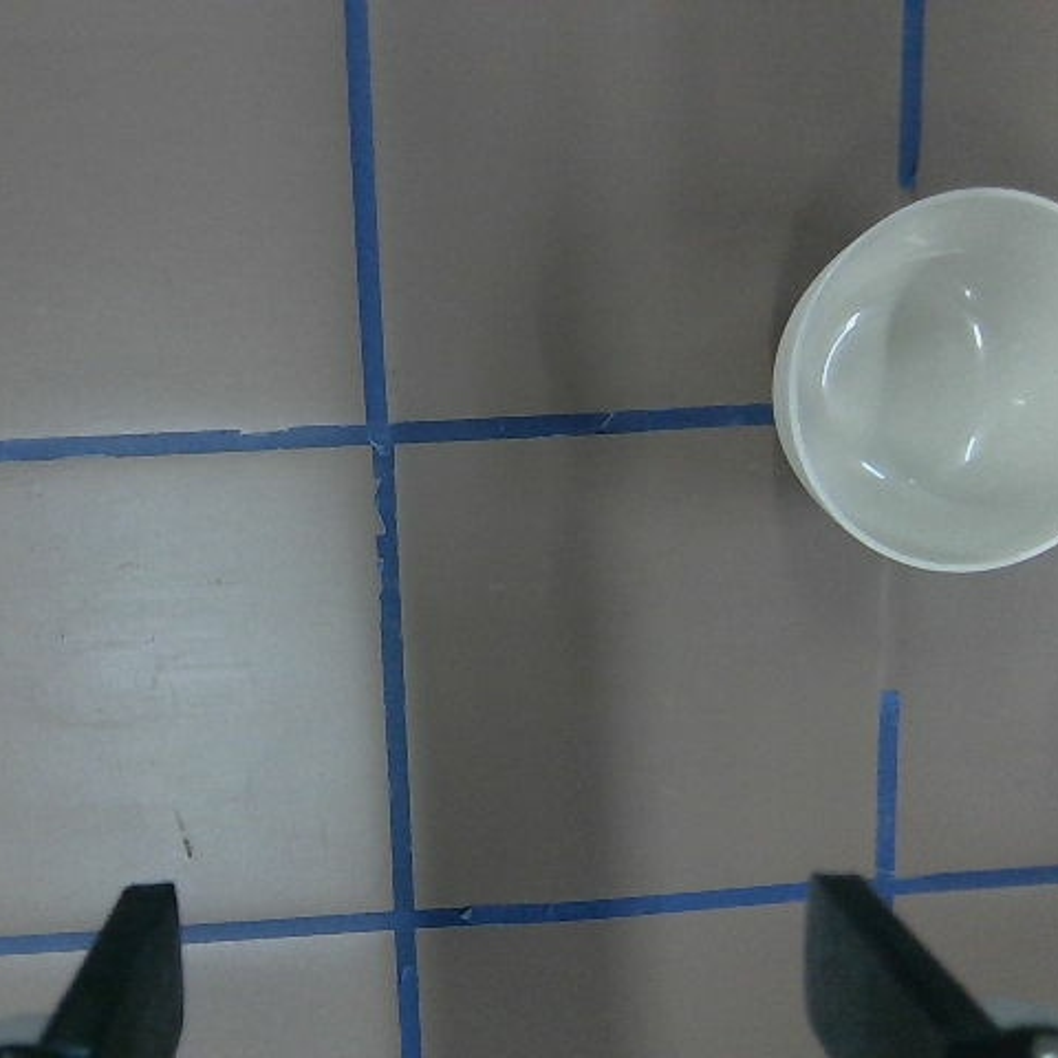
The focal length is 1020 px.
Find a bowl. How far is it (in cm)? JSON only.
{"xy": [942, 353], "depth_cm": 46.9}
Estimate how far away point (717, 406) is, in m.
0.47
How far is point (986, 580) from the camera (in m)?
0.49
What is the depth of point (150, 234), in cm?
44.6
